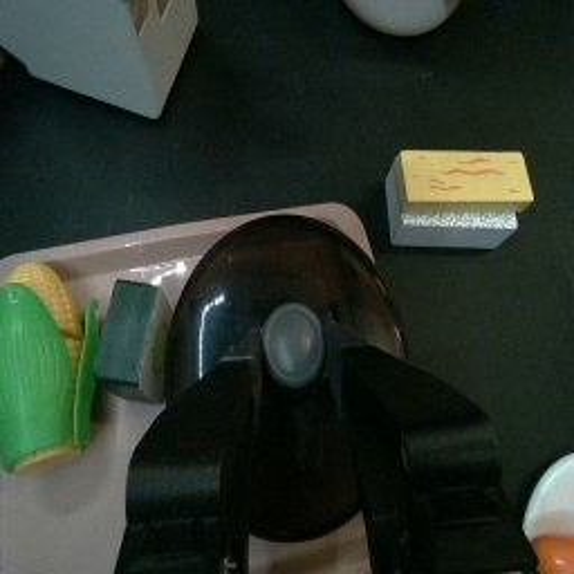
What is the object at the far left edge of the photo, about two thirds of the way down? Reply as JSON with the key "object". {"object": "toy corn cob with green husk"}
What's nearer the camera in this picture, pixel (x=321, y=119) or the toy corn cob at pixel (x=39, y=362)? the toy corn cob at pixel (x=39, y=362)
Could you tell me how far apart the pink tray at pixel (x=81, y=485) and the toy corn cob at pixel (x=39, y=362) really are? 5.7 centimeters
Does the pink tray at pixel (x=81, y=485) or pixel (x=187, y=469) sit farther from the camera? the pink tray at pixel (x=81, y=485)
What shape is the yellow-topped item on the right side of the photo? It is a rectangular block.
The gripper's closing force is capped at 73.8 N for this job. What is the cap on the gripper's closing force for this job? The closing force is capped at 73.8 N.
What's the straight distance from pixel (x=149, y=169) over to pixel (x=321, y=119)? 12.5 centimeters
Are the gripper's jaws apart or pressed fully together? The gripper's jaws are apart, with the knob between them.
